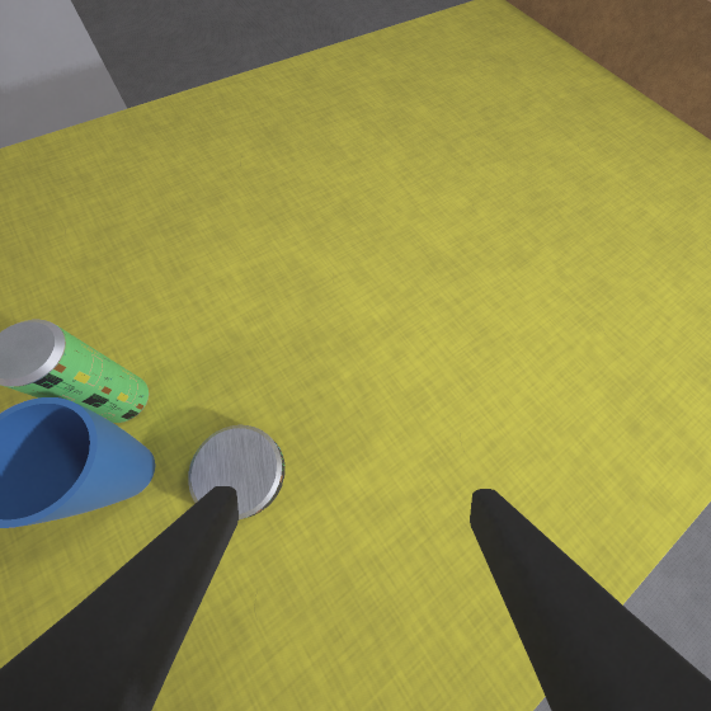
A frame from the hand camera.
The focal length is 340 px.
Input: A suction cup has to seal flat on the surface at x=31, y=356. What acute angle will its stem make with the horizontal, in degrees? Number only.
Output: 90
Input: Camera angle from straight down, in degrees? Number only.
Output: 23
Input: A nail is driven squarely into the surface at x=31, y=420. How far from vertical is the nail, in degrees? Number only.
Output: 86
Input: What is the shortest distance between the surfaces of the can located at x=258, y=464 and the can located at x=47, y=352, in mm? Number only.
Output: 85
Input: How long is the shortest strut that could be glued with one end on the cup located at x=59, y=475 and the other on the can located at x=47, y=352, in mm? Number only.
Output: 8
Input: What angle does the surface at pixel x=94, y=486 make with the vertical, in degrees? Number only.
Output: 4
